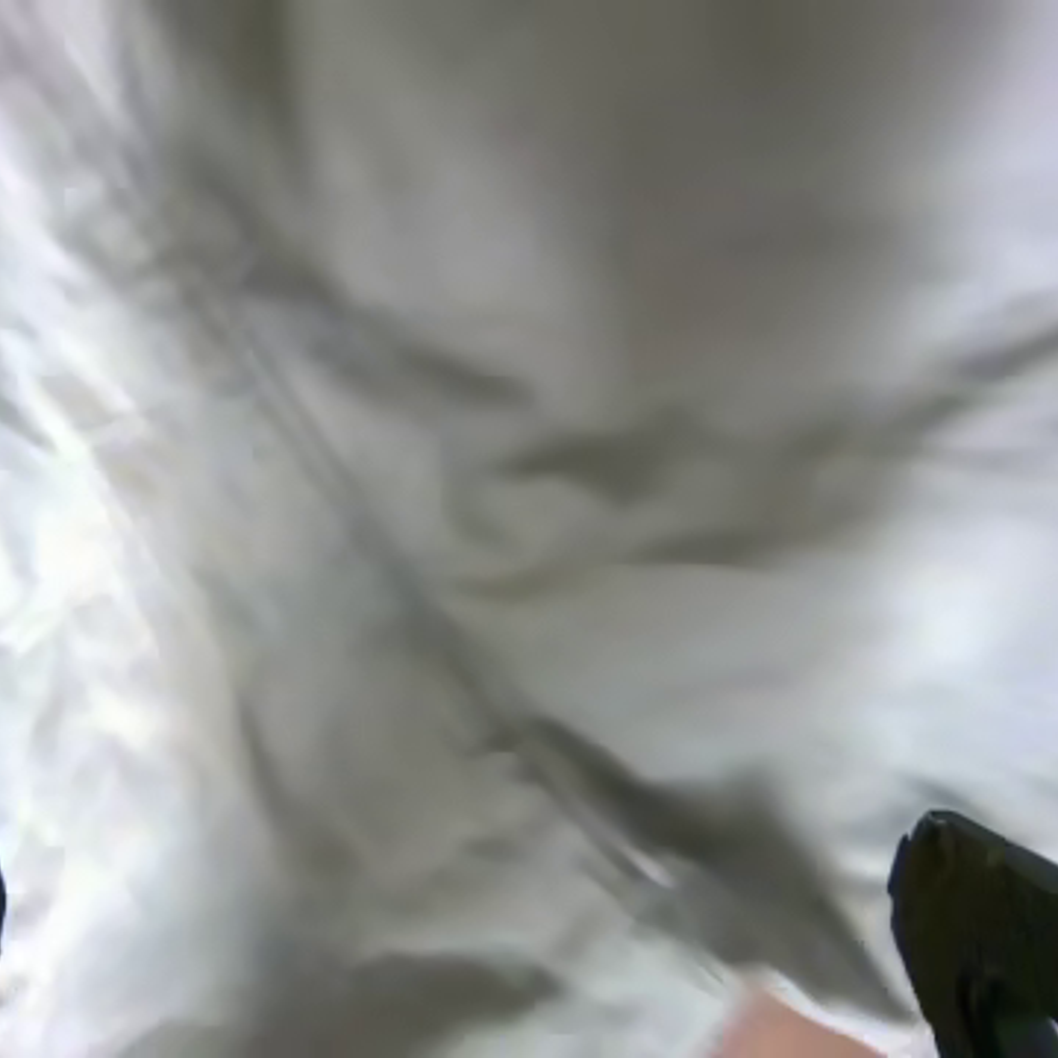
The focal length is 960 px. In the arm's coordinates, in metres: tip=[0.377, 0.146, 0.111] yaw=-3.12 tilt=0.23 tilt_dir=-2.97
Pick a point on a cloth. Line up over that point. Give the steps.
Cloth: pixel (430, 465)
Going straight down, the gripper lands at: (311, 453)
Gap right in the image ≈ 0.027 m
Gap up in the image ≈ -0.006 m
Image right, in the arm's axes = (cos(yaw), sin(yaw)) = (cos(-3.12), sin(-3.12)) = (-1.000, -0.022)
Image up, in the arm's axes = (-sin(yaw), cos(yaw)) = (0.022, -1.000)
Move = gap right × image right + gap up × image up = 0.027 × (-1.000, -0.022) + (-0.006) × (0.022, -1.000) = (-0.027, 0.005) m
Goal = tip + move = (0.377, 0.146) + (-0.027, 0.005) = (0.350, 0.151) m
Length of the move = √((-0.027)² + 0.005²) = 0.027 m
Lined up to begin with (within 0.02 m)? 0.027 ≥ 0.02, so no
